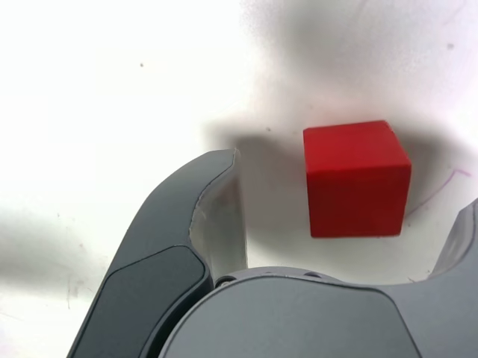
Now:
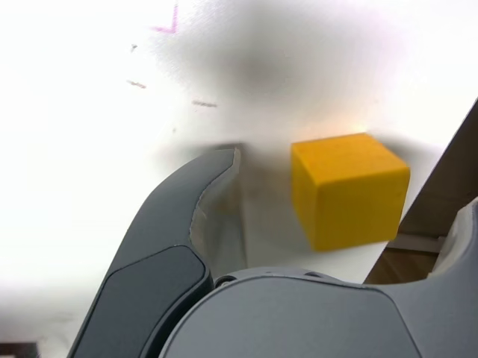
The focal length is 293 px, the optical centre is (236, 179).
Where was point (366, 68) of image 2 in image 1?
out of view
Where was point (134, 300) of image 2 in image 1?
on the gripper
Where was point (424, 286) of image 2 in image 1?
on the gripper
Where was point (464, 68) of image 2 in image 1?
out of view
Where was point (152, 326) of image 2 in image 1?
on the gripper
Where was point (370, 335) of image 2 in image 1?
on the gripper
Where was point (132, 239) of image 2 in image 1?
on the gripper
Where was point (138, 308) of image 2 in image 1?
on the gripper
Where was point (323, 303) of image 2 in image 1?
on the gripper
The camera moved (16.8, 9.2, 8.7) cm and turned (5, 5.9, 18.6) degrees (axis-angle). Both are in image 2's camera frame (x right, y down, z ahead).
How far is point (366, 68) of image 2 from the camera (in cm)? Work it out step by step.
In image 1: out of view, so can't triangulate
Estimated depth ≈ 13.3 cm
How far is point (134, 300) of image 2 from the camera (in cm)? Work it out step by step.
In image 1: it moves with the camera, so can't triangulate
Estimated depth ≈ 6.4 cm
